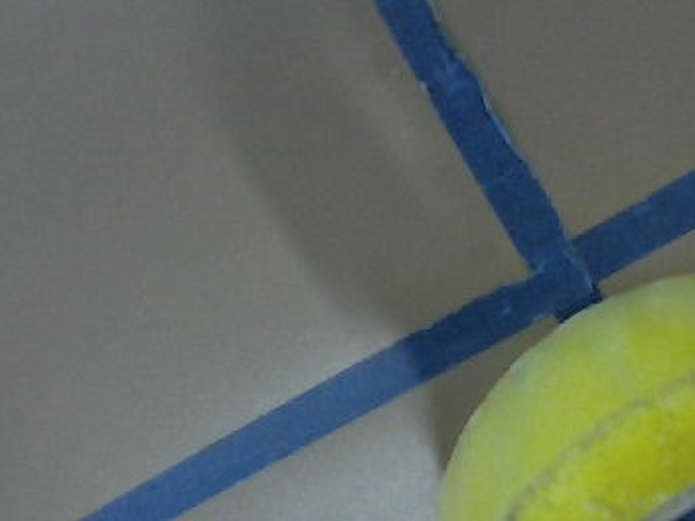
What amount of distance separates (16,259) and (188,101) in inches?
1.91

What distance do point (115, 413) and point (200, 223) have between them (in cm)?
4.5

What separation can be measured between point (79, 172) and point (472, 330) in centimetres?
8.2

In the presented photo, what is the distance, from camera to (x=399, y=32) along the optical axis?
169mm

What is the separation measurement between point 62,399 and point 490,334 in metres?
0.090

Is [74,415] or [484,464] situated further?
[74,415]

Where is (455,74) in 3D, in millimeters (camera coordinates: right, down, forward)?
(20, -34, 169)

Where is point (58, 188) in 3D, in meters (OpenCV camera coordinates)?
(-0.056, -0.014, 0.185)

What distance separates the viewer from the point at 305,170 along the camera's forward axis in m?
0.177

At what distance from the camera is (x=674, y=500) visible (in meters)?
0.115

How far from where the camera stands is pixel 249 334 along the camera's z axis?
0.609ft

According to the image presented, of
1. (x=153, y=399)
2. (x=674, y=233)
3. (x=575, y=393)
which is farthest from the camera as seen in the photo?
(x=153, y=399)

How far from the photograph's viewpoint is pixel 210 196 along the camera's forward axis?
181 millimetres

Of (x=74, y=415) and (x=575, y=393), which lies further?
(x=74, y=415)

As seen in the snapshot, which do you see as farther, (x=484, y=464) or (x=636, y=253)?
(x=636, y=253)

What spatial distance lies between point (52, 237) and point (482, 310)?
0.087 metres

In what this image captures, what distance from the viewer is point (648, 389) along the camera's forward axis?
0.387 feet

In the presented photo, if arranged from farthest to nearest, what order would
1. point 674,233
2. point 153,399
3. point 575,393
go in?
1. point 153,399
2. point 674,233
3. point 575,393

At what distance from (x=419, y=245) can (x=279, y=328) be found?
3.3 centimetres

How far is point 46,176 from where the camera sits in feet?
0.606

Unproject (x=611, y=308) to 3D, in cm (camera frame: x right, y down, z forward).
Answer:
(4.8, 0.9, 16.4)

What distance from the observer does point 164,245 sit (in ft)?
0.605

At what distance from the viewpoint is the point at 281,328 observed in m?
0.185
